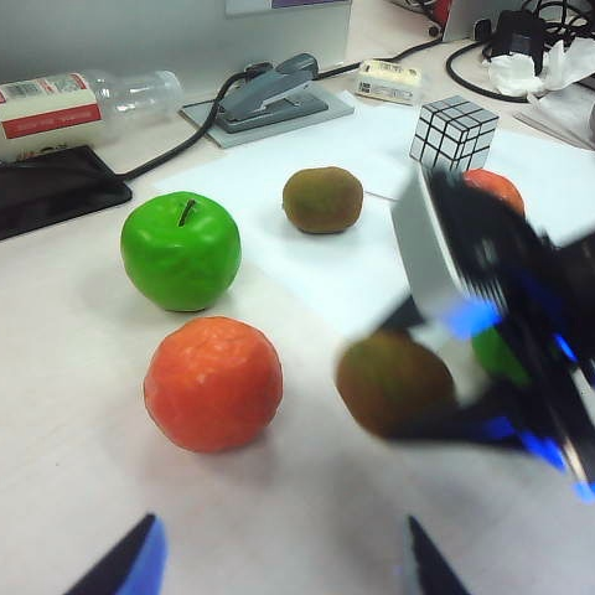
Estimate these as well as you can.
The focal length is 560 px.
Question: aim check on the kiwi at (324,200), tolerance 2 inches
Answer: no

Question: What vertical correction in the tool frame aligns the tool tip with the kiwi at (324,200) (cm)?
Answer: down 7

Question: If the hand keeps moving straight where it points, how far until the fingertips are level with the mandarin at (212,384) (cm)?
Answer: 17

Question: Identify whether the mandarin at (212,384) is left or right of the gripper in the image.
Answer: left

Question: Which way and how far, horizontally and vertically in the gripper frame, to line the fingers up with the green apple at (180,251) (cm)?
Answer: left 9, then down 7

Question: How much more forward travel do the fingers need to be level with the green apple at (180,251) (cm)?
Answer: 27

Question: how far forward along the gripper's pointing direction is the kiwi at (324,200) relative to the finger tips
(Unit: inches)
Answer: 15

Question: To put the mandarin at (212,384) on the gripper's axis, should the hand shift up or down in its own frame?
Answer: down

